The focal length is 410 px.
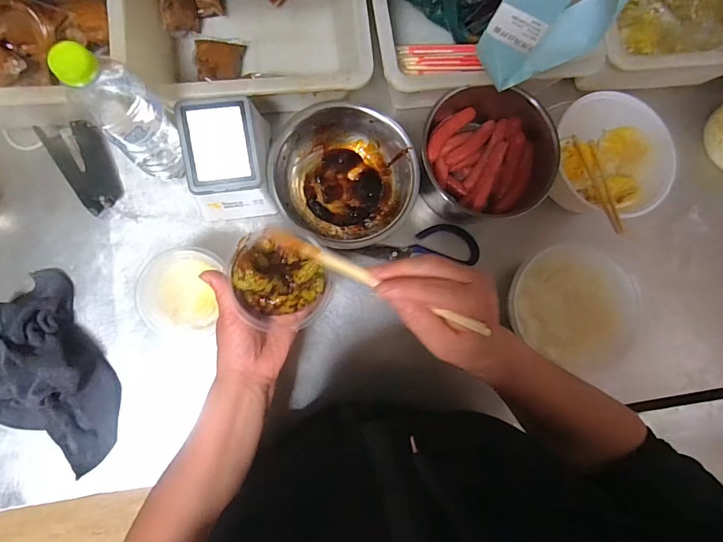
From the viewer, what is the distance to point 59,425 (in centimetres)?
49.3

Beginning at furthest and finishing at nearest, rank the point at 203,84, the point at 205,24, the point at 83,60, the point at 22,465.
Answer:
the point at 205,24, the point at 22,465, the point at 203,84, the point at 83,60

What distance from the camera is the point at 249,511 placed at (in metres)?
0.30

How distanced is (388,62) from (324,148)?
143mm

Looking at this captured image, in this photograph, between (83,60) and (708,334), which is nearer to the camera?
(83,60)

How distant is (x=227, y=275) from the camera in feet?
1.29

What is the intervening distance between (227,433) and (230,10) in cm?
55.7

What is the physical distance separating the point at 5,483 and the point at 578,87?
3.055 ft

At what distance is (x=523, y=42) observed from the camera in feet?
1.07

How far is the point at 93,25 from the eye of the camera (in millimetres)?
519

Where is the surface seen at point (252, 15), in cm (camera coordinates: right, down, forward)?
(-15.6, -36.4, 58.8)

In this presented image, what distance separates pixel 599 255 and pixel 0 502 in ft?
2.60

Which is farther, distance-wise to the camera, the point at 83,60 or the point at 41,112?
the point at 41,112

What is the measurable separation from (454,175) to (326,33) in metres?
0.28

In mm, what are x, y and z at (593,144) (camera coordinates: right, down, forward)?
(345, -188, 608)

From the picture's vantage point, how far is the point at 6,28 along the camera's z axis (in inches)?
18.66

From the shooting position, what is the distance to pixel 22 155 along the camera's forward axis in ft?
1.72

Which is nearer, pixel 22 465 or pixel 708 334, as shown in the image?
pixel 22 465

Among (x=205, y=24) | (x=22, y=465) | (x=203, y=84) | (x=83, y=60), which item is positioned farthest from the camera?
(x=205, y=24)

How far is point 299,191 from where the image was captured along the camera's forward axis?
21.76 inches

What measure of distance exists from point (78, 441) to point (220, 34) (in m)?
0.56

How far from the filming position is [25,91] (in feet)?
1.44

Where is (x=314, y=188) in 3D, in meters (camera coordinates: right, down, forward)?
(-0.066, -0.115, 0.571)
